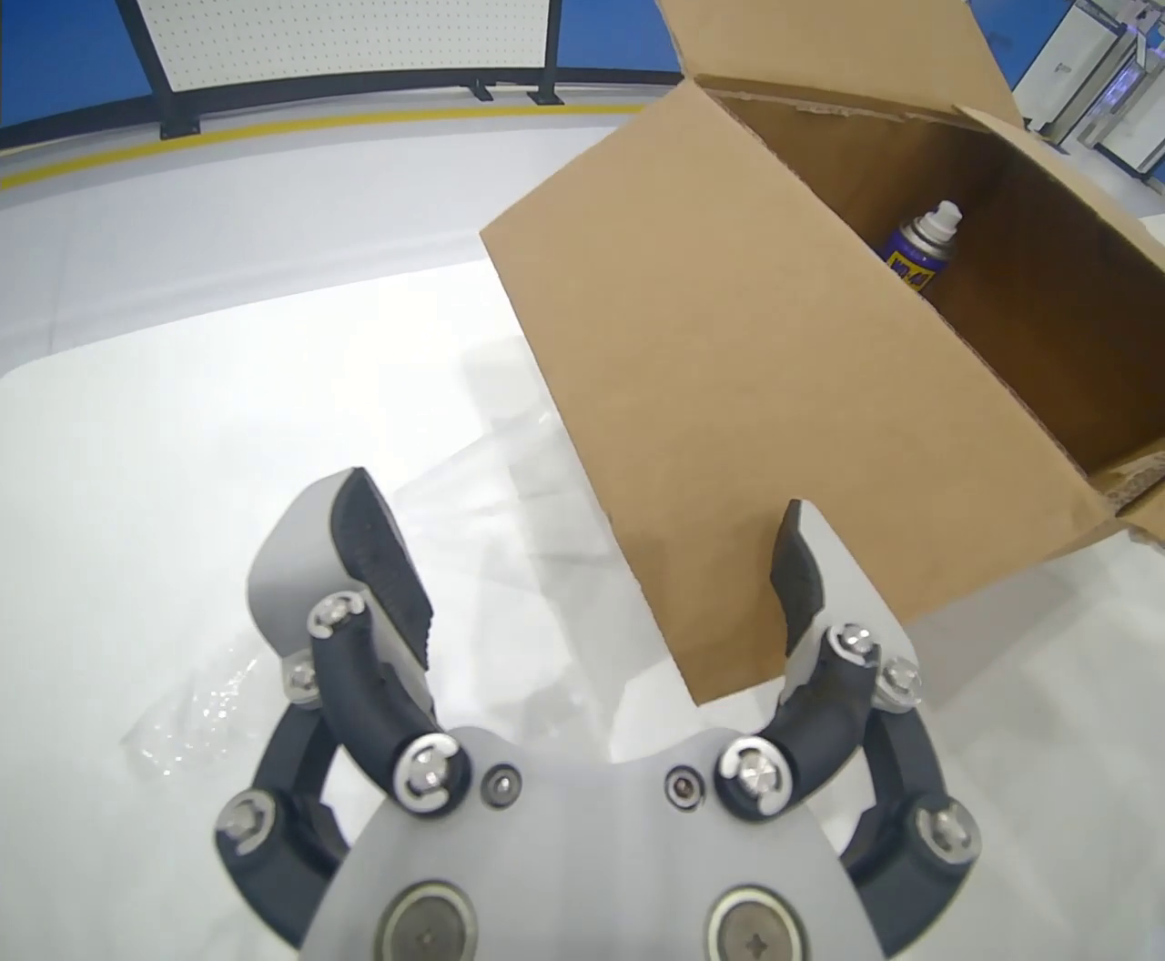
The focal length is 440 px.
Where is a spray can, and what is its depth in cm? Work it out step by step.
Pixel: (920, 248)
Opposite edges: (908, 221), (948, 260)
Size in pixels = sqrt((948 - 908)^2 + (260 - 221)^2) = 56 px
Real size: about 4.0 cm
Depth = focal length * real size / size in pixels = 440 * 4.0 / 56 = 31.4 cm
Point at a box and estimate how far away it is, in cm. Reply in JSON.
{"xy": [730, 351], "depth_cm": 14.2}
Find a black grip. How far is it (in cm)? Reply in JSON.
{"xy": [795, 575], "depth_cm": 9.9}
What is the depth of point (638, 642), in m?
0.225
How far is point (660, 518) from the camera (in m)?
0.137
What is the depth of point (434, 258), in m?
1.292
